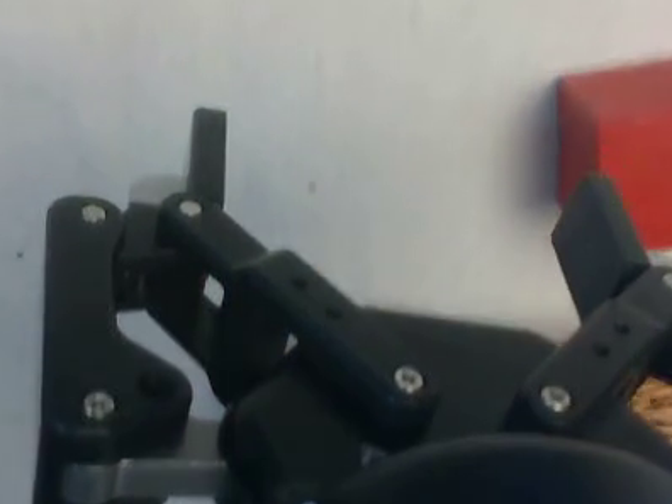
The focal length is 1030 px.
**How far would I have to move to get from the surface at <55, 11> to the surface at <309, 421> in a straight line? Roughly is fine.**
249 mm

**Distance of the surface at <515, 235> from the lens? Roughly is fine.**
398 mm

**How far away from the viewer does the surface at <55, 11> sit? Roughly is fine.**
348 mm

